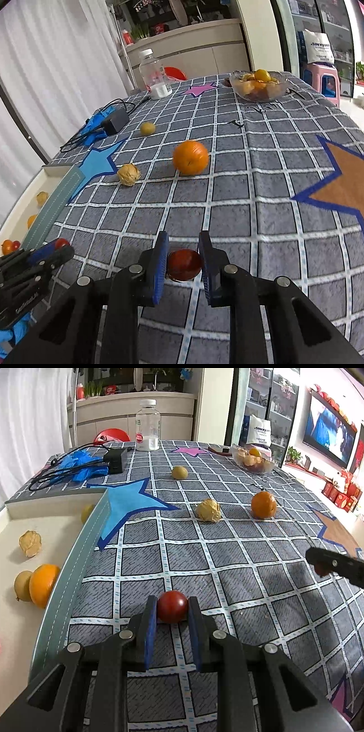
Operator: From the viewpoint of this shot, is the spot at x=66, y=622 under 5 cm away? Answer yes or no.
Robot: No.
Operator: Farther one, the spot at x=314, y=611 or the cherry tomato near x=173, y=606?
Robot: The spot at x=314, y=611.
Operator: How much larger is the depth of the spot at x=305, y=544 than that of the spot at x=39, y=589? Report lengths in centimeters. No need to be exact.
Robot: Around 11 cm.
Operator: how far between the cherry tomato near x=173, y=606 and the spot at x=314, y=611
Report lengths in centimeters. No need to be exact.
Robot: Around 14 cm.
